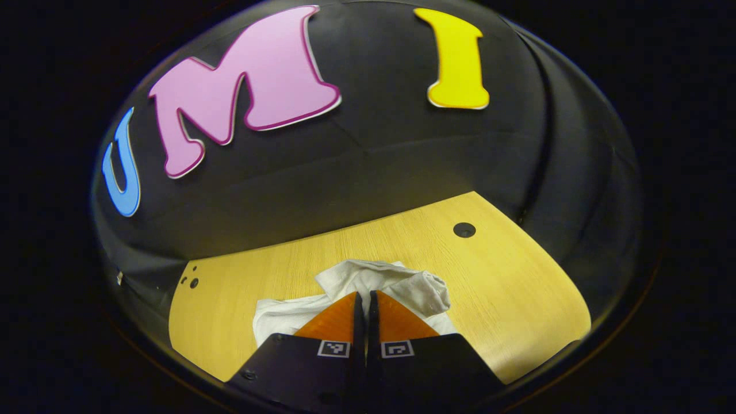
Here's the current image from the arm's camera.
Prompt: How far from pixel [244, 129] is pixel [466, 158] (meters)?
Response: Around 0.462 m, point to point.

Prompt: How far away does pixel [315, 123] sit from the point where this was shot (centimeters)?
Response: Approximately 25.4 cm.

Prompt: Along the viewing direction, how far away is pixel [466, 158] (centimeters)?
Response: Looks like 37.6 cm.

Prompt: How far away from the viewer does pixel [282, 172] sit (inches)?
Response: 11.7 in or so.

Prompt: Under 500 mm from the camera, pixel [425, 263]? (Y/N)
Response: Y

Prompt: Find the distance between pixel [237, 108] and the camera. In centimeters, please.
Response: Somewhere near 19.2 cm.

